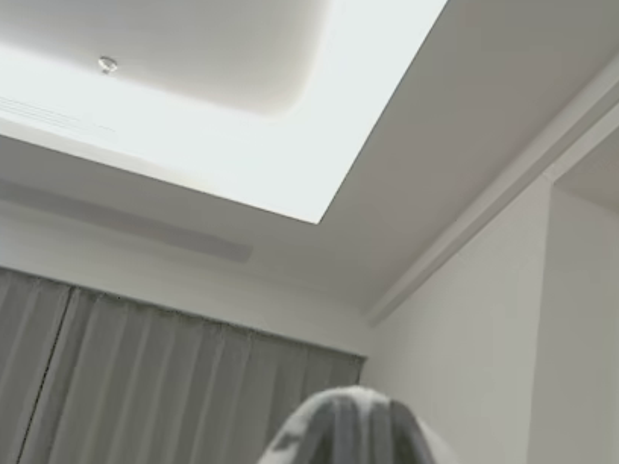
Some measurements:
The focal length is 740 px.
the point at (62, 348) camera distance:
12.0 ft
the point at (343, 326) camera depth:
13.1 ft
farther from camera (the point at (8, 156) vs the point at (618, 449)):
The point at (8, 156)
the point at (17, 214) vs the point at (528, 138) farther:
The point at (17, 214)
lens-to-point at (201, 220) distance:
11.7 ft
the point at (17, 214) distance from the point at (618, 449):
10.0 ft
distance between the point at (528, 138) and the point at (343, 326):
5.8 ft
